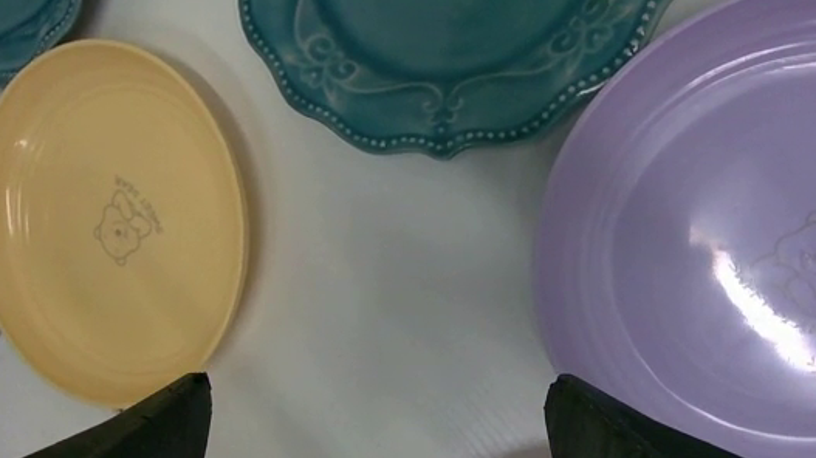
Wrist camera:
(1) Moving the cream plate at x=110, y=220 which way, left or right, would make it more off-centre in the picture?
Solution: left
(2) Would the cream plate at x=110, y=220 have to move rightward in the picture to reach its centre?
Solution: yes
